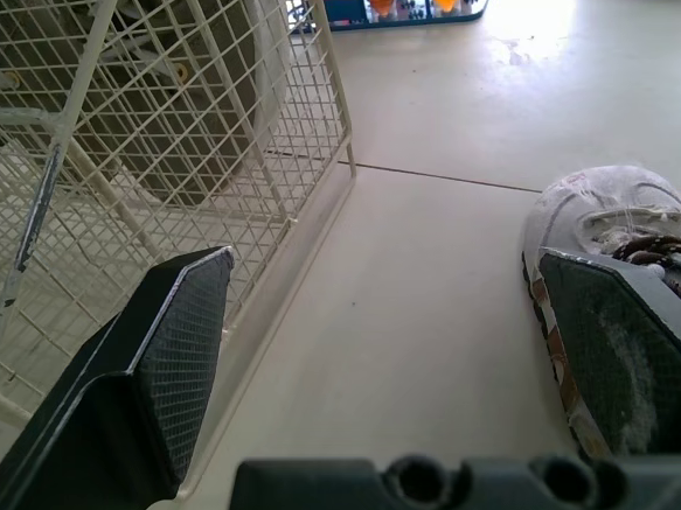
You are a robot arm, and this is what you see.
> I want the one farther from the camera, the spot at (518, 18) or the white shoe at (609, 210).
My answer is the spot at (518, 18).
